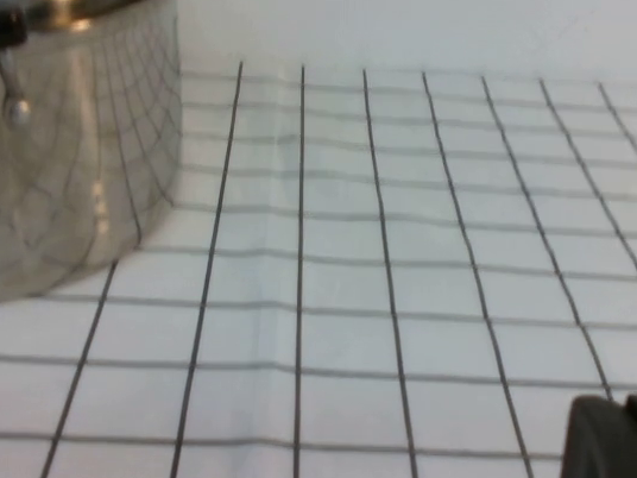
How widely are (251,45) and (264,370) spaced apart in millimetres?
305

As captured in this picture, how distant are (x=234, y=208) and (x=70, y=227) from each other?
10.3cm

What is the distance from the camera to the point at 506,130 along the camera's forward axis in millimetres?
516

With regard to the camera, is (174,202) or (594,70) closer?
(174,202)

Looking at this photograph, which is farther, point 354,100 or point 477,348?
point 354,100

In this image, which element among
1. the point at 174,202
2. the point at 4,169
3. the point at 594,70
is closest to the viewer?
the point at 4,169

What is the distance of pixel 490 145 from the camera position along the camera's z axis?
49.8 cm

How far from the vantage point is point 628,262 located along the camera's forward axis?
411 millimetres

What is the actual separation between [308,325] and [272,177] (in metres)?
0.127

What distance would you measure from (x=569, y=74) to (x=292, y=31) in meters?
0.224

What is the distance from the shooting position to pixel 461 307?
1.211 ft

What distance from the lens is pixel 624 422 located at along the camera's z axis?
4.04 inches

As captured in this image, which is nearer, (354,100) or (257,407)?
(257,407)

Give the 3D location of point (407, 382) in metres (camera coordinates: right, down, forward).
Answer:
(0.040, 0.065, 0.327)

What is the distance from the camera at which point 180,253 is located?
383mm

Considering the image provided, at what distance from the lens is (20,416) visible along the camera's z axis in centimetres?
29.6

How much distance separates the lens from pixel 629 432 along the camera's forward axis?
0.100 m

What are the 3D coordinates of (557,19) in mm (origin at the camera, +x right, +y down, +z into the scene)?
(182, -167, 552)

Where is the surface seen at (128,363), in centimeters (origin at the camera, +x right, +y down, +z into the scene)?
(-8.4, 5.5, 32.3)

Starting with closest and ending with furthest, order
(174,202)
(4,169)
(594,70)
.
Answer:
(4,169) → (174,202) → (594,70)

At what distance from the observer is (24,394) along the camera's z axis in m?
0.305

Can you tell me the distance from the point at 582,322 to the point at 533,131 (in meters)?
0.193

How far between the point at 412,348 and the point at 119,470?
142 millimetres
